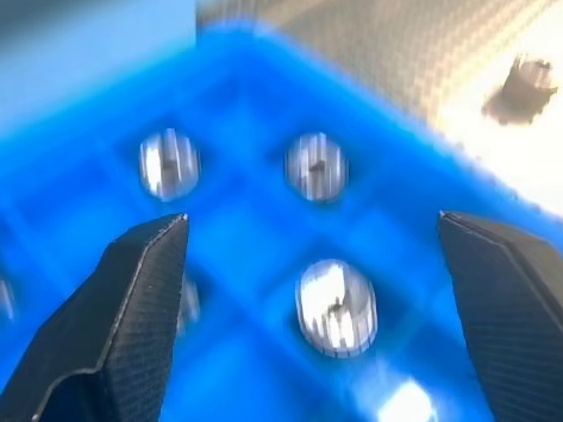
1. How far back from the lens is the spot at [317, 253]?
roughly 0.233 m
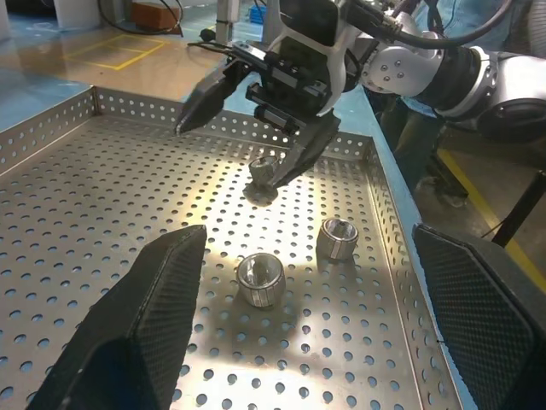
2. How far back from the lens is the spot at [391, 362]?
roughly 0.224 m
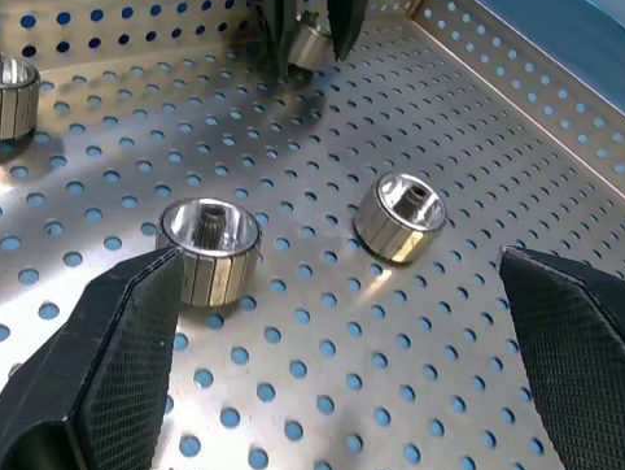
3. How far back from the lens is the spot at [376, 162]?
roughly 0.271 m
